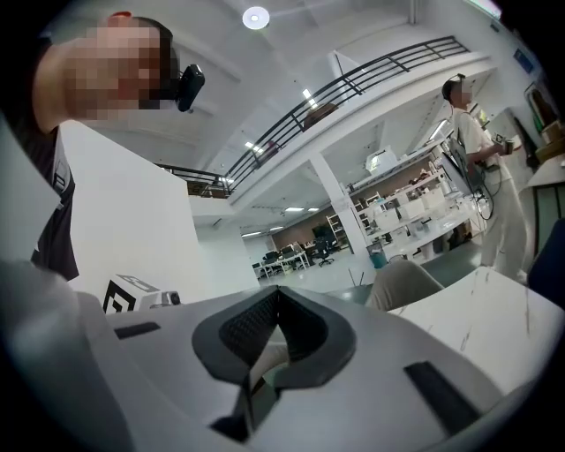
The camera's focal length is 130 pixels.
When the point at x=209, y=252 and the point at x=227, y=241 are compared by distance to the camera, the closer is the point at x=209, y=252.
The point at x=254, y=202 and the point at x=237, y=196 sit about 0.46 m from each other.
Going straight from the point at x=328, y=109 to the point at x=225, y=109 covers 3.08 m.
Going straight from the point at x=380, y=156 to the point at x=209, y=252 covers 4.62 m.
